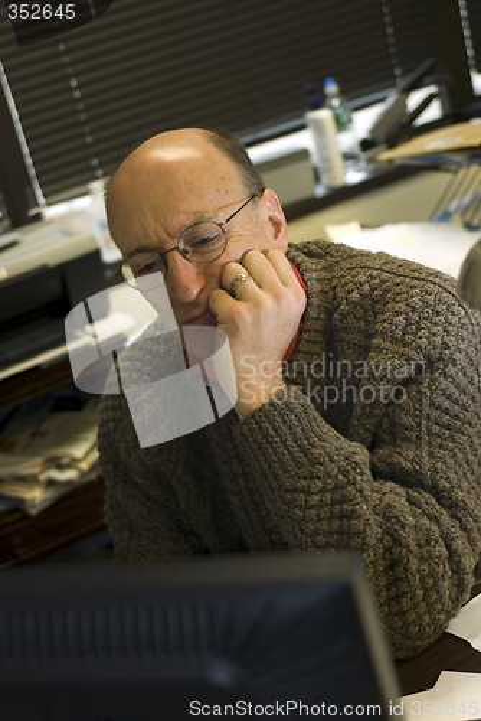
**Does the gap between the lens and point (x=395, y=266) exceed 1.8 ft? (Y/N)**
Y.

**Say the depth of the eyeglasses near (x=187, y=247). Give it in feet.**
4.4 ft.

**What distance is point (x=369, y=405) from the camera at? Give it in feet.**
4.4 ft.

**I'd like the distance from the camera to the glasses lens near (x=202, y=242). Give it in feet.**
4.4 ft.

**Point (x=127, y=186) and the eyeglasses near (x=187, y=247): distance? Give it in feet.**
0.3 ft.

**So how far away from us is point (x=252, y=449) in this picture? Give it in feet.**
4.2 ft.

**How far is point (x=127, y=186) from where the picture was taken? Give it in feet.**
4.4 ft.

